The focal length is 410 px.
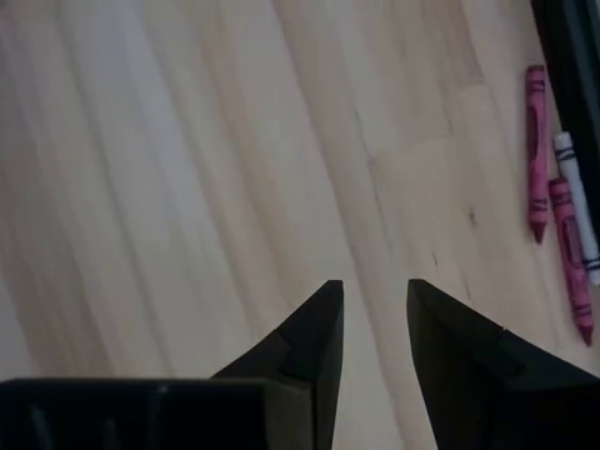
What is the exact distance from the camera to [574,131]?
0.198 m

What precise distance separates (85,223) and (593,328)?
0.256m

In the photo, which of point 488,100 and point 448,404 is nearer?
point 448,404

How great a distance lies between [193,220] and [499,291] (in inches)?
6.12

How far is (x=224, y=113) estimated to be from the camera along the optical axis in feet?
0.615

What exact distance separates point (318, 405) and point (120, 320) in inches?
5.63

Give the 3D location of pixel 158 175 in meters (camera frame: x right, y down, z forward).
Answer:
(-0.062, -0.022, 0.185)

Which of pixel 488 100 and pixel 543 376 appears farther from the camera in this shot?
pixel 488 100

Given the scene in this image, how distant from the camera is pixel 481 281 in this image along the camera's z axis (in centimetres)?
20.0

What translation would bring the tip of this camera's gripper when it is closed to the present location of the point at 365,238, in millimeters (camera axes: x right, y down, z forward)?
(11, -13, 87)

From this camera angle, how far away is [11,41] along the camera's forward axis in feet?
0.587

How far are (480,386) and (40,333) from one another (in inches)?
7.18

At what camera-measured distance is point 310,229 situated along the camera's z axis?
0.628 feet

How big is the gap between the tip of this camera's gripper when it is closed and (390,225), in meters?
0.093

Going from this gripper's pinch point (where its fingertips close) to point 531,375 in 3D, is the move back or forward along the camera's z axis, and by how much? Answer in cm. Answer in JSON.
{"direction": "back", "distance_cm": 5.1}

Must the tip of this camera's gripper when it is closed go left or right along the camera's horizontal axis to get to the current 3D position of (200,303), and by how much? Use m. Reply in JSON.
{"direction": "left", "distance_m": 0.065}

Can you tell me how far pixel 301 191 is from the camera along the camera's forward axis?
0.191 m

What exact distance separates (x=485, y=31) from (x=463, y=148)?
6.2 centimetres

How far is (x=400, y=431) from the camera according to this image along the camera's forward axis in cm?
19.6

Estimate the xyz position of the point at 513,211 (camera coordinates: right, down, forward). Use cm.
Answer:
(11.1, -0.7, 20.2)

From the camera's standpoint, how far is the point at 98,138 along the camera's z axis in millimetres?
182

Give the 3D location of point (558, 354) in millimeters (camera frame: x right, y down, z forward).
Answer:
(139, 70, 205)

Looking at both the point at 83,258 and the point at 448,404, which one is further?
the point at 83,258

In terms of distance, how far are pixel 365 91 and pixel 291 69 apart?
1.43 inches

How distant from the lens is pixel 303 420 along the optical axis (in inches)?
2.10
